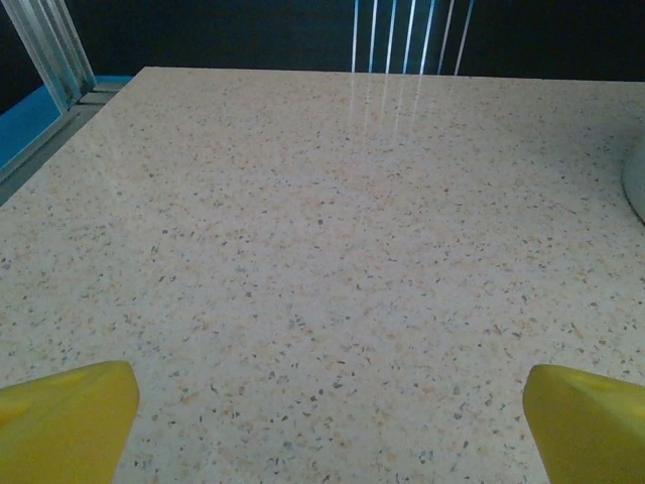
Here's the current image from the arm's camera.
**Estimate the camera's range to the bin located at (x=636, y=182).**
26.6 cm

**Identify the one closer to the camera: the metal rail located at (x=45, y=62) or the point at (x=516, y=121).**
The point at (x=516, y=121)

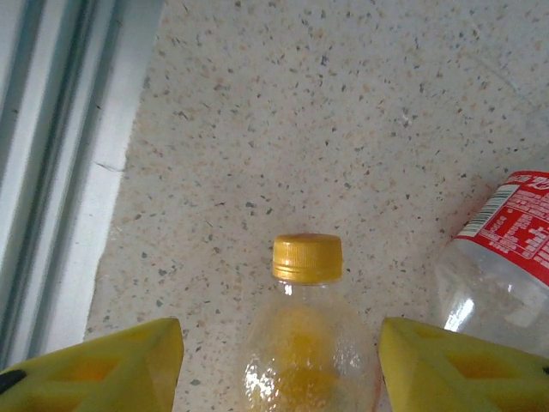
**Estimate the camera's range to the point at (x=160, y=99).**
17.1 cm

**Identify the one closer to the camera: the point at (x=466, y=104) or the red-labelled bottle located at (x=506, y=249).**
The red-labelled bottle located at (x=506, y=249)

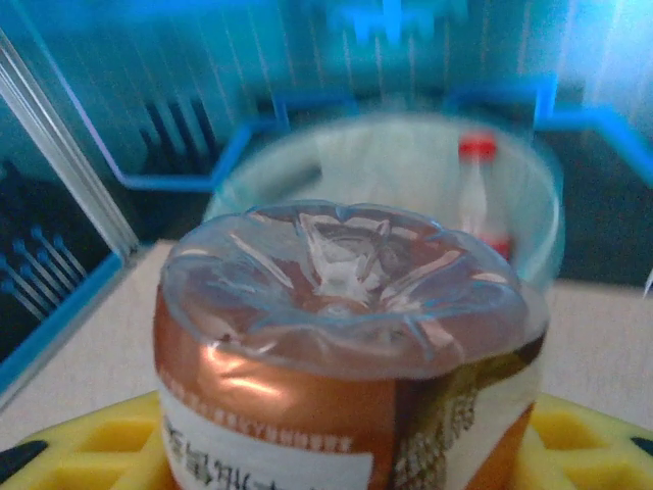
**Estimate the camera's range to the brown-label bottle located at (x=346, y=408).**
5.1 cm

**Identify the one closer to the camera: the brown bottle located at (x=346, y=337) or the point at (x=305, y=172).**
The brown bottle located at (x=346, y=337)

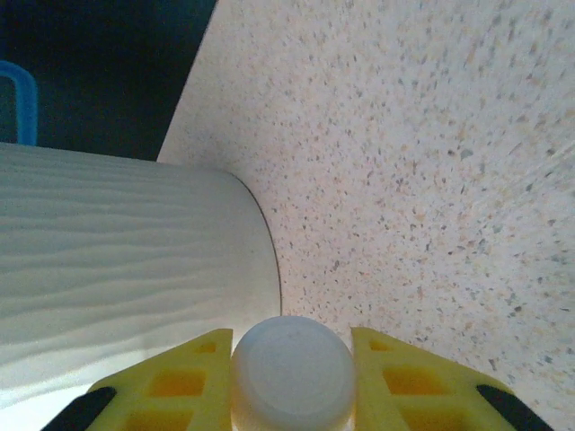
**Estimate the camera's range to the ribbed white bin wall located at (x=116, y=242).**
20.5 cm

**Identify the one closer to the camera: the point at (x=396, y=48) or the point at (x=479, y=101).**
The point at (x=479, y=101)

